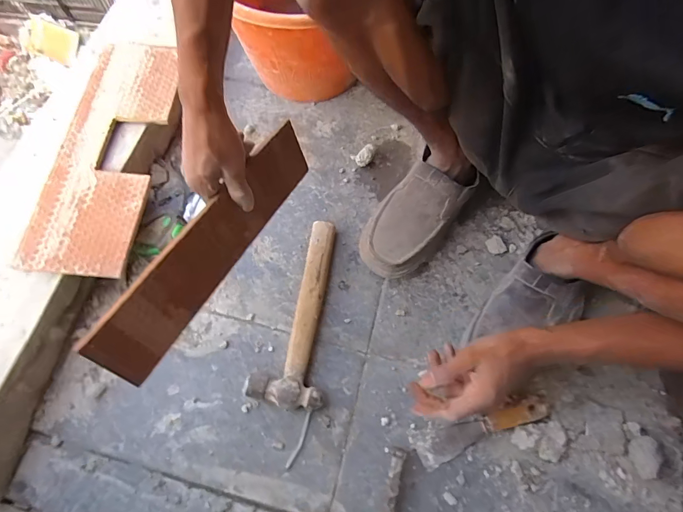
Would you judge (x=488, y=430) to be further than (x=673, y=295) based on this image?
Yes

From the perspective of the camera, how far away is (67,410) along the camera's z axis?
0.483 m

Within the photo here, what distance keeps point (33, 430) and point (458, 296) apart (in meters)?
0.573

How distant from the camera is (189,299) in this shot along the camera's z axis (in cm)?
39.2

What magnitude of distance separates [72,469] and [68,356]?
134 mm

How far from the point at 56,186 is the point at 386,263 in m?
0.453

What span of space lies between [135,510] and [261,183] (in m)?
0.414

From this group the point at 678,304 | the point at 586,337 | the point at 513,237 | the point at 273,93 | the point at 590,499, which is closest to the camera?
the point at 678,304

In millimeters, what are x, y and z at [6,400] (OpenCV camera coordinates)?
(-387, 167, 442)

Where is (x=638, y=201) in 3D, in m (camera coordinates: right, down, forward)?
(0.222, -0.041, 0.285)

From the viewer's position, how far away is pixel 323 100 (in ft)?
2.102

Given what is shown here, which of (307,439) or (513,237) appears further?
(513,237)

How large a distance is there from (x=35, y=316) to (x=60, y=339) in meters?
0.045

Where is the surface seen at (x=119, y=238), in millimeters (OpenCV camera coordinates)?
(-281, -22, 483)

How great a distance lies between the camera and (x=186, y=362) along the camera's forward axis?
503mm

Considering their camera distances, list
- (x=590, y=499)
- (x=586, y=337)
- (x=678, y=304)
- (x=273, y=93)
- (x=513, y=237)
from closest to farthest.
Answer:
(x=678, y=304)
(x=586, y=337)
(x=590, y=499)
(x=513, y=237)
(x=273, y=93)

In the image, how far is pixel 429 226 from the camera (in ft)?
1.659

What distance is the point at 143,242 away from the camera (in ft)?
1.709

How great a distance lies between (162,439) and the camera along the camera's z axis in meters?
0.471

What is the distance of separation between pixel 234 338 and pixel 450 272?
0.314 metres

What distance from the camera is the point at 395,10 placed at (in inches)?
10.50

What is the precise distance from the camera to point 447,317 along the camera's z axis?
518 millimetres

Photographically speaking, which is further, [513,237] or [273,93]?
[273,93]
